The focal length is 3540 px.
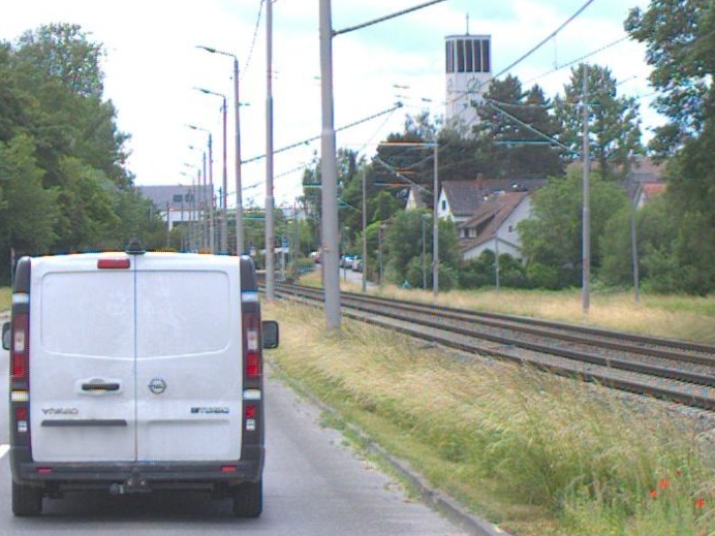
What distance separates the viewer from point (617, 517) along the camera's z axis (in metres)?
22.6

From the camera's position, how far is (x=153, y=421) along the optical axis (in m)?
24.5

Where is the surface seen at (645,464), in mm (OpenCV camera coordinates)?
(1888, 1280, 23367)

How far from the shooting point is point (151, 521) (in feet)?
83.6

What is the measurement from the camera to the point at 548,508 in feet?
79.2

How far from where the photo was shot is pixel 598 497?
23097 mm

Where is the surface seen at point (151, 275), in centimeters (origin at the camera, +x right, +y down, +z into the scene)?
(-144, 5, 2459)

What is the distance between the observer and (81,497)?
25066 millimetres

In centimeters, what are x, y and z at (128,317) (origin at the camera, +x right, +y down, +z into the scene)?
(-159, 34, 2456)

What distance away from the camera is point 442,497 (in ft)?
94.3

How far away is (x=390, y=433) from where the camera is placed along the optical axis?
38788 mm

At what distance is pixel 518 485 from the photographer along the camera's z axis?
26723 mm
